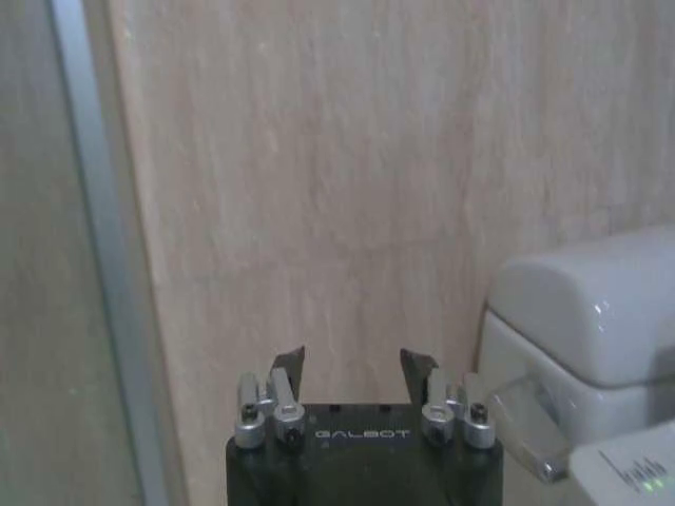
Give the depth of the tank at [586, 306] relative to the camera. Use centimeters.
27.9
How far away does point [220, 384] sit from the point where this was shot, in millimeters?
397
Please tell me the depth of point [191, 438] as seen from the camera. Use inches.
15.8
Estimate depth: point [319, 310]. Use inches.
15.8
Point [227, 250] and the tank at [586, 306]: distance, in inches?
13.6
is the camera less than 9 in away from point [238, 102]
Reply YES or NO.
NO
